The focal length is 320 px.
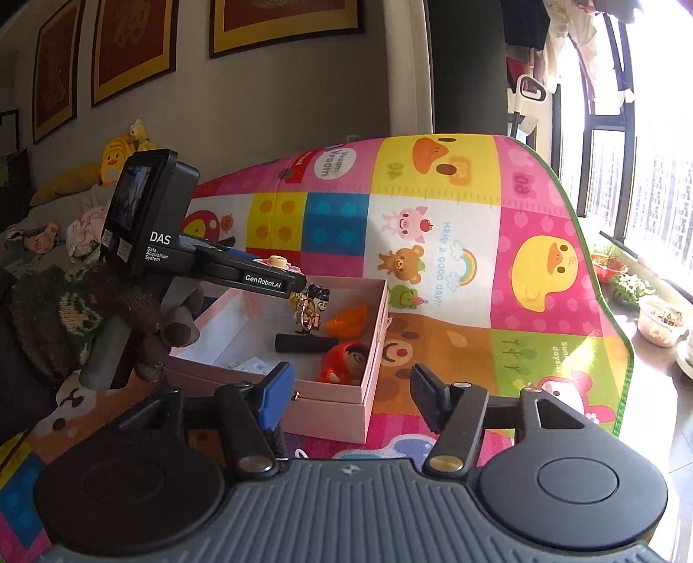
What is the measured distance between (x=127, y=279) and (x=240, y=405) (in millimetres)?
156

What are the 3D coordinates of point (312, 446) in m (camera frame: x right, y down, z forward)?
(-0.033, 0.134, 0.259)

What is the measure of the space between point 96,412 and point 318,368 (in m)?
0.278

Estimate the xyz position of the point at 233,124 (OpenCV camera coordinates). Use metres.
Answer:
(-0.515, -0.743, 1.226)

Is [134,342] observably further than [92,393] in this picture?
No

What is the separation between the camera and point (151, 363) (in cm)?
20.4

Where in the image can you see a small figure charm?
(318,299)

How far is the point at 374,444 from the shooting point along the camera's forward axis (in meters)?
0.258

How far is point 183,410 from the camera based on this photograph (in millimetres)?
79

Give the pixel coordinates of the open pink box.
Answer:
(377, 342)

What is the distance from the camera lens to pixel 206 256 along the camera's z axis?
208mm

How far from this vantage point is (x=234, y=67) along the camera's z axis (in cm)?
111.0

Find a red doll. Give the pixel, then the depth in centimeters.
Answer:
(347, 362), 29.1 centimeters

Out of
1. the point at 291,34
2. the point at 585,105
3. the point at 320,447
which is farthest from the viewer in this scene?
the point at 585,105

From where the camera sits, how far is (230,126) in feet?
4.039

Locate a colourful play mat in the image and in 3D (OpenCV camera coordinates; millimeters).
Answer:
[477, 260], at (188, -47, 454)

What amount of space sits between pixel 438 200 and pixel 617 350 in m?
0.370

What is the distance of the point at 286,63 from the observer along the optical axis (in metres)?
1.089

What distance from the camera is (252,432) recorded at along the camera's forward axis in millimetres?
68

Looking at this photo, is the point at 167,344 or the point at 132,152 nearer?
the point at 167,344

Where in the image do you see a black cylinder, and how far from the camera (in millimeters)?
[308,343], 379 millimeters

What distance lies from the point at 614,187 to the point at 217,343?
2931 mm
